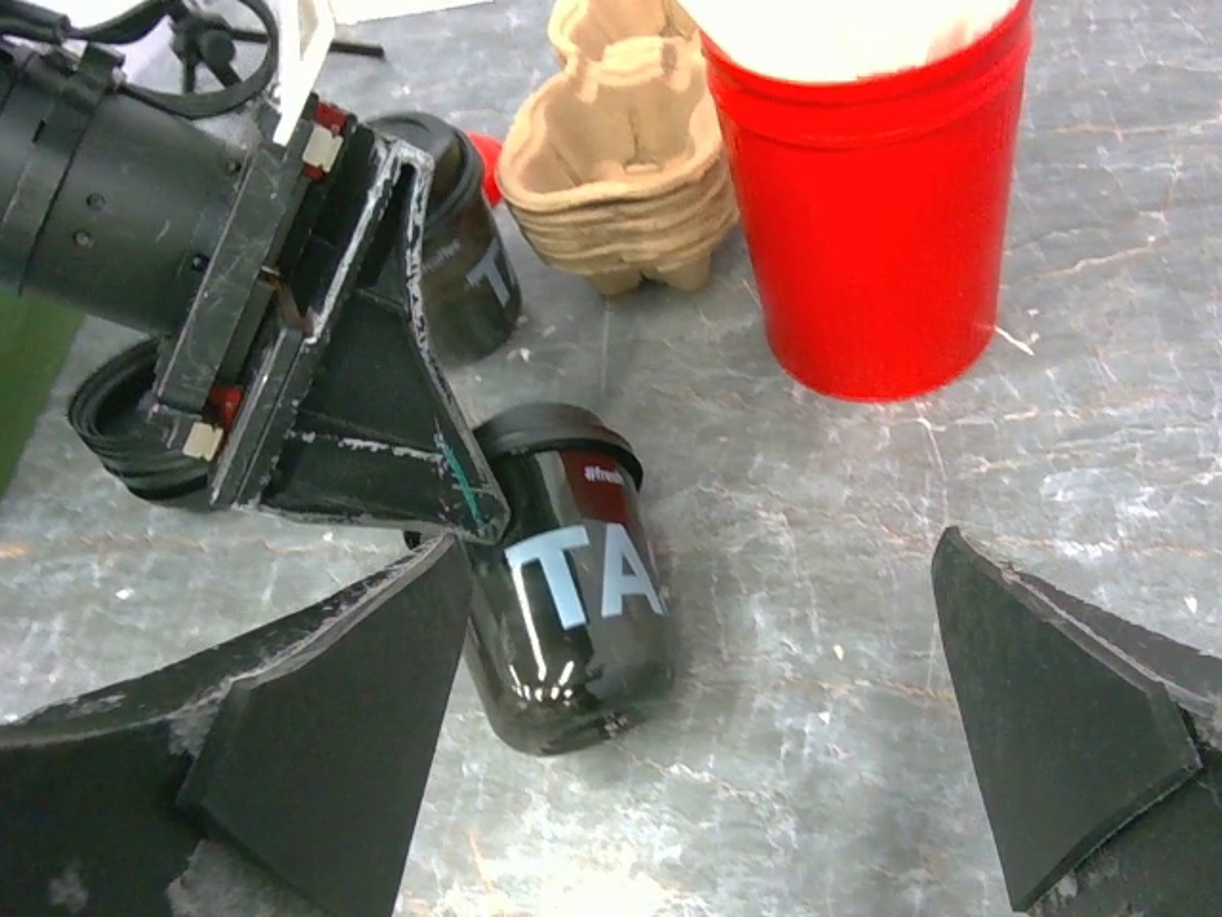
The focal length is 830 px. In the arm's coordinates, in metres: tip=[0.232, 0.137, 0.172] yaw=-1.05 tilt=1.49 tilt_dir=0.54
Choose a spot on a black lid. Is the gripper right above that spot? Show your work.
Black lid: at (535, 428)
Where the gripper would land: (808, 778)
Offset right in the image ~ -0.078 m
Offset up in the image ~ 0.100 m
Image right, in the arm's axes = (cos(yaw), sin(yaw)) = (cos(-1.05), sin(-1.05)) = (0.498, -0.867)
Image up, in the arm's axes = (-sin(yaw), cos(yaw)) = (0.867, 0.498)
Move = offset right * image right + offset up * image up = -0.078 * (0.498, -0.867) + 0.100 * (0.867, 0.498) = (0.048, 0.117) m
Goal = tip + move = (0.232, 0.137) + (0.048, 0.117) = (0.280, 0.254) m
Distance to move = sqrt(0.048**2 + 0.117**2) = 0.126 m
Lined up (within 0.02 m)? 0.126 >= 0.02, so no
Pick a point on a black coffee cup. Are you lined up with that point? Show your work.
Black coffee cup: at (573, 631)
Where the gripper would land: (808, 778)
Offset right in the image ~ -0.063 m
Offset up in the image ~ 0.030 m
Image right, in the arm's axes = (cos(yaw), sin(yaw)) = (cos(-1.05), sin(-1.05)) = (0.498, -0.867)
Image up, in the arm's axes = (-sin(yaw), cos(yaw)) = (0.867, 0.498)
Move = offset right * image right + offset up * image up = -0.063 * (0.498, -0.867) + 0.030 * (0.867, 0.498) = (-0.005, 0.070) m
Goal = tip + move = (0.232, 0.137) + (-0.005, 0.070) = (0.227, 0.207) m
Distance to move = sqrt((-0.005)**2 + 0.070**2) = 0.070 m
Lined up (within 0.02 m)? 0.070 >= 0.02, so no
